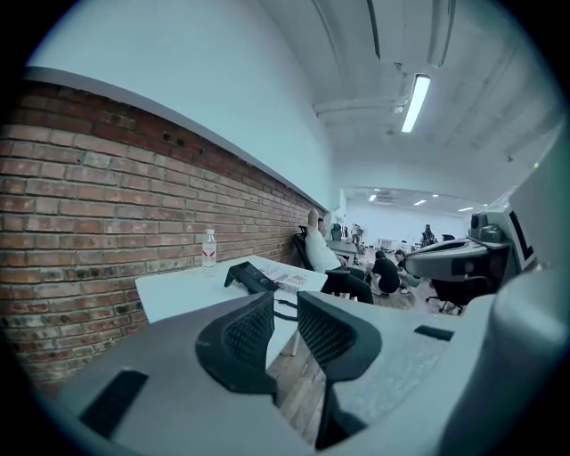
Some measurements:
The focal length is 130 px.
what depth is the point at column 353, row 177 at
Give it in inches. 119.5 inches
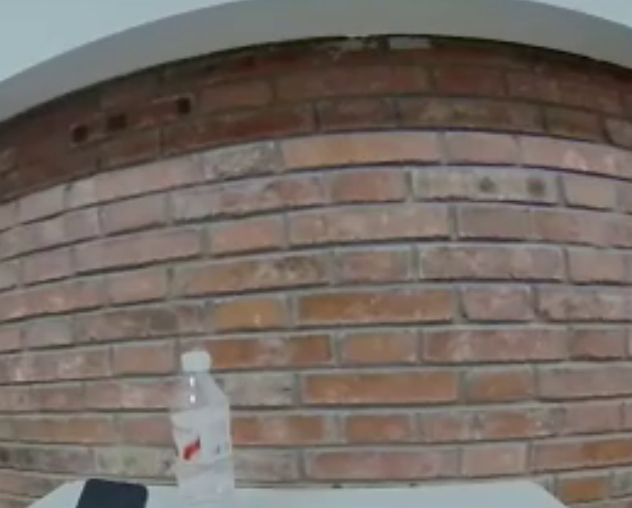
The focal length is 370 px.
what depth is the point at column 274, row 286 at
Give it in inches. 22.0 inches
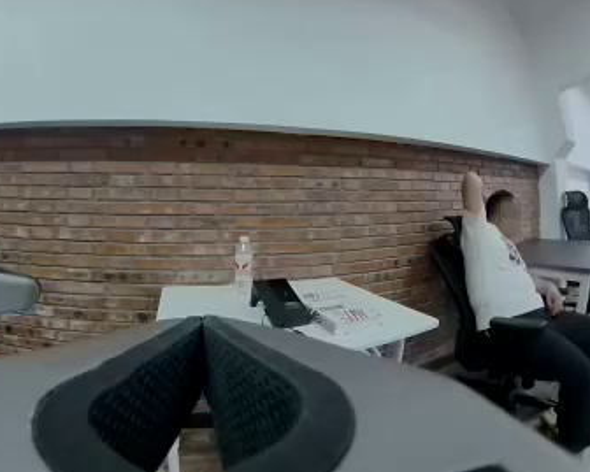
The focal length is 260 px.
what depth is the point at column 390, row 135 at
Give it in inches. 52.3 inches
